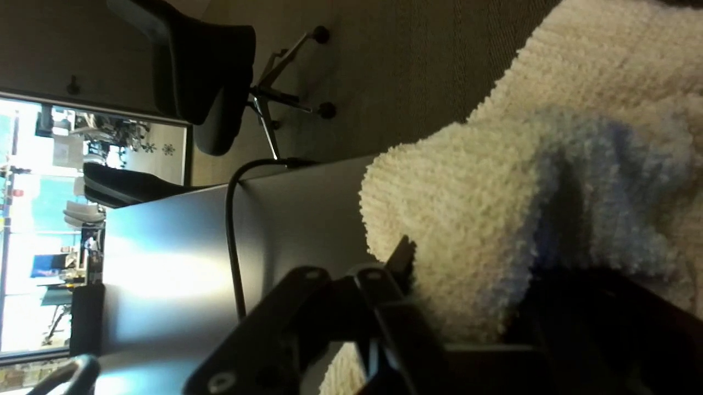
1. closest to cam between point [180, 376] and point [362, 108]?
Point [180, 376].
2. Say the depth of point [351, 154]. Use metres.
About 1.57 m.
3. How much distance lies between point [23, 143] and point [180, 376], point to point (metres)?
About 6.39 m.
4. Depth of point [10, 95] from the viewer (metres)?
About 3.06 m.
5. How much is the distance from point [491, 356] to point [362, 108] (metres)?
About 1.49 m.
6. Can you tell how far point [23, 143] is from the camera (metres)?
About 5.41 m.
